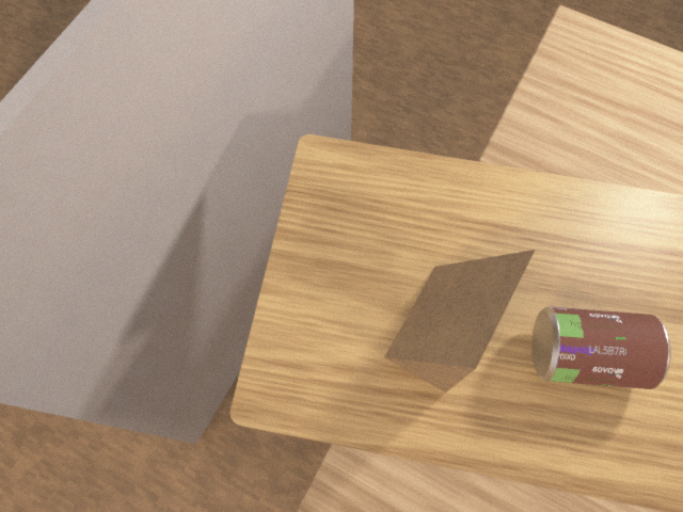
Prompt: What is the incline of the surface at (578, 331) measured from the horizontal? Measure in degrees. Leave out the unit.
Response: 9

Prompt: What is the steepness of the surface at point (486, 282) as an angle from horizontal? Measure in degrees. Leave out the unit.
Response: 63

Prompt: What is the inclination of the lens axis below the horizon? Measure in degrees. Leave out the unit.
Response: 69

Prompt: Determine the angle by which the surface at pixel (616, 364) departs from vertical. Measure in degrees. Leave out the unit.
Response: 53

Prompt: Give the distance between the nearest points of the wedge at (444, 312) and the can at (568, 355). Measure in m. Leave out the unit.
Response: 0.044

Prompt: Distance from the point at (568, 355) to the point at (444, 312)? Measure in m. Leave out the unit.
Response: 0.121

